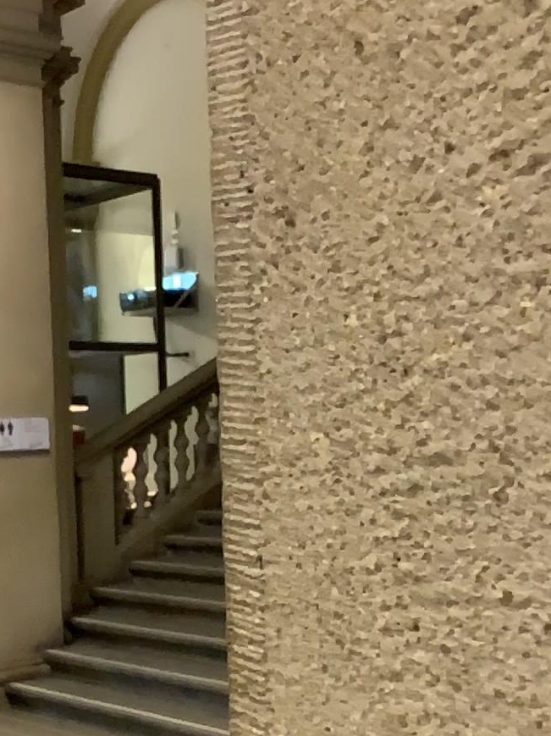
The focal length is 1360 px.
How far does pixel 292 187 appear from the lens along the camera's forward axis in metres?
0.42

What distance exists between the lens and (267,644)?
0.42 meters

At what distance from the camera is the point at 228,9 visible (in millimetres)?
448

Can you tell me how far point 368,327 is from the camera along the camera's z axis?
0.39 metres

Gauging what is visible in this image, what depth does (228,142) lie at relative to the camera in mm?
465

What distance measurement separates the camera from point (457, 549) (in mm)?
366

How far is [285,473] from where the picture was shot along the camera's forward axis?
16.5 inches

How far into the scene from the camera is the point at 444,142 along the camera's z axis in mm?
369
